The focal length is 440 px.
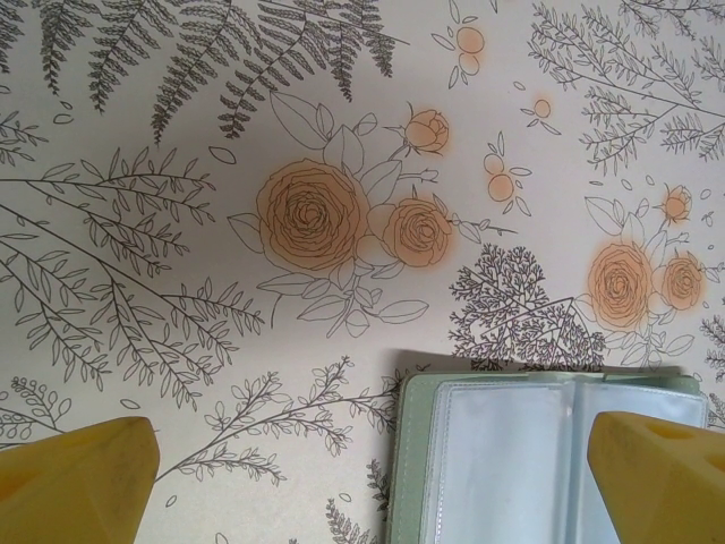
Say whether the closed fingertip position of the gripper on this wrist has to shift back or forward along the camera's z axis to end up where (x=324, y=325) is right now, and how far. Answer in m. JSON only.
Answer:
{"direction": "forward", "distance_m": 0.063}

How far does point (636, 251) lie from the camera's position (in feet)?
0.68

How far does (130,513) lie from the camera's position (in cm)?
8.4

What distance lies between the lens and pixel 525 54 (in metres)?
0.19

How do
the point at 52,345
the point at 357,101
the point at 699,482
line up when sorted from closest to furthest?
1. the point at 699,482
2. the point at 52,345
3. the point at 357,101

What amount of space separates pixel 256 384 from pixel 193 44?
11.5 centimetres

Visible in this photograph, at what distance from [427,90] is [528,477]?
16.4 cm

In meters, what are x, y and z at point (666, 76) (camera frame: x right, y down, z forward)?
(0.149, -0.097, 0.217)

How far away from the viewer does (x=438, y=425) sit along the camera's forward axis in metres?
0.17

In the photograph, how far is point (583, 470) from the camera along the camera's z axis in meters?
0.19

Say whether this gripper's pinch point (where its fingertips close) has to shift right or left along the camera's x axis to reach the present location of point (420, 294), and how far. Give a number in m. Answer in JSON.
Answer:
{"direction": "right", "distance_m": 0.019}

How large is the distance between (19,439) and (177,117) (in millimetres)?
107

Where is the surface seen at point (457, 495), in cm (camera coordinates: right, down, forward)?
(3.6, 8.8, 17.4)

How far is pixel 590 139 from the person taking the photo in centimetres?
20.0

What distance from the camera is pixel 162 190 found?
14.0 cm

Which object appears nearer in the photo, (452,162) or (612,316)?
(452,162)

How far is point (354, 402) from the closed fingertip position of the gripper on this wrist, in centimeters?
6.8

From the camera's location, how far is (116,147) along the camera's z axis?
0.446ft

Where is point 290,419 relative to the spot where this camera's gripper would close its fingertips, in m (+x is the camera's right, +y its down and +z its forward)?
(-0.028, 0.017, 0.059)

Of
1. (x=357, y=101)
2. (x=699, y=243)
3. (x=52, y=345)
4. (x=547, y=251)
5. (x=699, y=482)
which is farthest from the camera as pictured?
(x=699, y=243)

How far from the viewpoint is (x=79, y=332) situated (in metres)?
0.13

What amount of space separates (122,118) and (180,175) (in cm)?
2.4

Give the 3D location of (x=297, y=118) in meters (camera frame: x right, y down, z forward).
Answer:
(-0.024, -0.054, 0.155)

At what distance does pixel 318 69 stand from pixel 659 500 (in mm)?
155

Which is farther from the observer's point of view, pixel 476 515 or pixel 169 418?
pixel 476 515

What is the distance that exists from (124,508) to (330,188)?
11.1 centimetres

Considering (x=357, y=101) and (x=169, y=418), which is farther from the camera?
(x=357, y=101)
